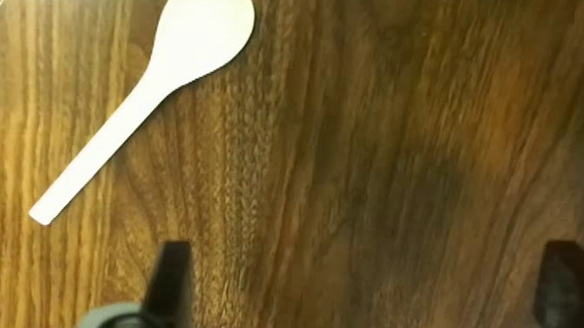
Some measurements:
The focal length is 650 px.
Distance of the spot at 119,233 from camera < 59 centimetres? Yes
Could you tell me how far apart the spot at 119,233 and the spot at 556,156 really are, in centimeters? Approx. 22.9 centimetres
the depth at the spot at 556,156, in centimeters? Approx. 34.9 centimetres
